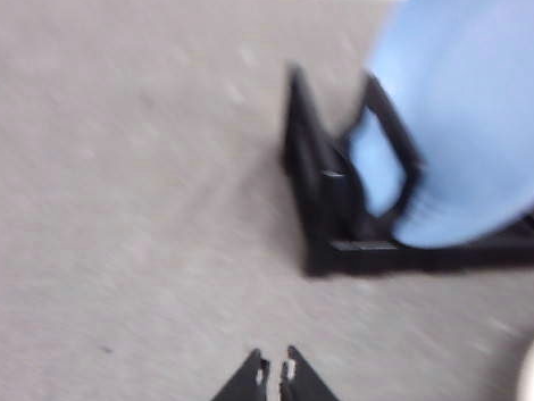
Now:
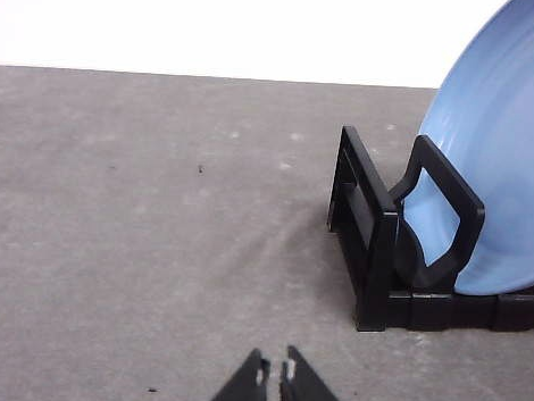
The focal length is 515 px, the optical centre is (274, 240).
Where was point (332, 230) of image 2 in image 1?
[284, 173]
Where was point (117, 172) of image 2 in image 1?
[58, 106]
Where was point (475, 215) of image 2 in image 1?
[418, 170]
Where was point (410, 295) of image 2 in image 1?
[356, 248]
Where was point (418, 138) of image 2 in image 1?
[368, 78]
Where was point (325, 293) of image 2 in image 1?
[276, 242]
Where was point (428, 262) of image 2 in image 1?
[374, 214]
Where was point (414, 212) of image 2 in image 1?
[361, 157]
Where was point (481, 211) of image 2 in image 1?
[424, 167]
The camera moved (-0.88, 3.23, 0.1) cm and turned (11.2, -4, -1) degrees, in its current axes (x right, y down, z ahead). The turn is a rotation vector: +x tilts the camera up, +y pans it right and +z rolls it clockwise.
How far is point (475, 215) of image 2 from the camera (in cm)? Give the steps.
In image 1: (418, 170)
Lens distortion: small
Corrected for the turn = (418, 170) rotated by (-11.2, 4, 1) degrees = (457, 274)
Disparity in y = 274 − 215 = 59 px
Pixels from centre = 274 − 240 = 34 px
Depth = (focal length × move down − pixels from centre × move ahead) / disparity = (515 × 3.23 − 34 × 0.1) / 59 = (1663.45 − 3.4) / 59 = 1660.05 / 59 = 28.1 cm
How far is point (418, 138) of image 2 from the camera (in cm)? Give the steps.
In image 1: (368, 78)
Lens distortion: small
Corrected for the turn = (368, 78) rotated by (-11.2, 4, 1) degrees = (403, 184)
Disparity in y = 184 − 138 = 46 px
Pixels from centre = 184 − 240 = -56 px
Depth = (focal length × move down − pixels from centre × move ahead) / disparity = (515 × 3.23 − (-56) × 0.1) / 46 = (1663.45 − (-5.6)) / 46 = 1669.05 / 46 = 36.3 cm
